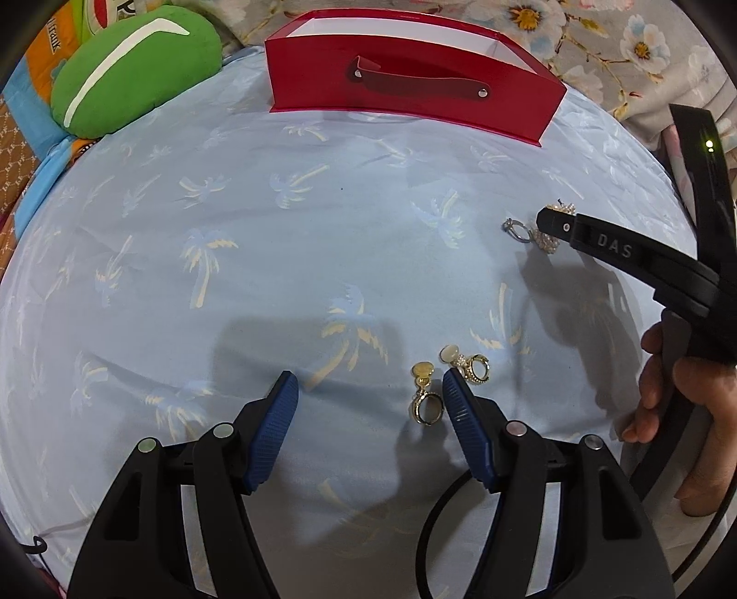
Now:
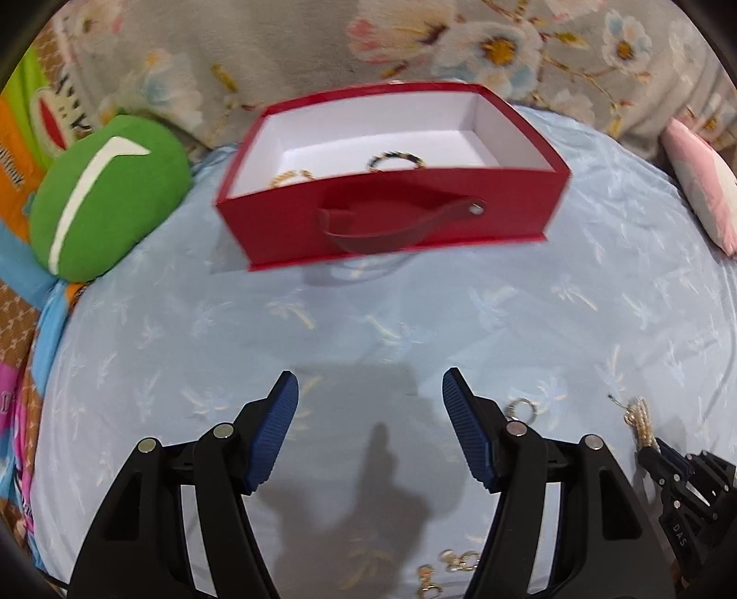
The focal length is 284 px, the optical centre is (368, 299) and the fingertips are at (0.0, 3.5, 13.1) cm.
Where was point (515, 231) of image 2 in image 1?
[514, 130]
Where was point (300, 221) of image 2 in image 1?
[332, 68]
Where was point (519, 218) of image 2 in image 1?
[519, 117]
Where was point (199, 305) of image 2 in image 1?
[215, 129]
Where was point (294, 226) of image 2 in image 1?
[326, 71]
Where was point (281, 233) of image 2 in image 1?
[312, 76]
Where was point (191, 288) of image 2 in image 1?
[209, 122]
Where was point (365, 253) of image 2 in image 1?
[382, 107]
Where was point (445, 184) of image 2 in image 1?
[459, 66]
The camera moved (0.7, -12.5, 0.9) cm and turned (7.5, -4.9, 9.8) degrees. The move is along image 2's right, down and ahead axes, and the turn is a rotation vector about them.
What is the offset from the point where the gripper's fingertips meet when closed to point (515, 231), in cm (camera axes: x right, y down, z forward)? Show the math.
Match in image 1: (514, 130)
Lens distortion: too large to triangulate
Depth ≈ 25.7 cm
Right of the camera ≈ 15.1 cm
Down from the camera ≈ -7.0 cm
From the fingertips = (right, down, depth) − fingertips = (15.1, -7.0, 25.7) − (0.0, 3.5, 13.1) = (15.1, -10.5, 12.6) cm
Would closing now pinch that exact spot? no
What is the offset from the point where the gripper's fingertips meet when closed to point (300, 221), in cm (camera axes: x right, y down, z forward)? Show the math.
Match in image 1: (332, 68)
Lens distortion: too large to triangulate
Depth ≈ 23.3 cm
Right of the camera ≈ -5.8 cm
Down from the camera ≈ -6.7 cm
From the fingertips = (right, down, depth) − fingertips = (-5.8, -6.7, 23.3) − (0.0, 3.5, 13.1) = (-5.8, -10.2, 10.2) cm
Would closing now pinch that exact spot? no
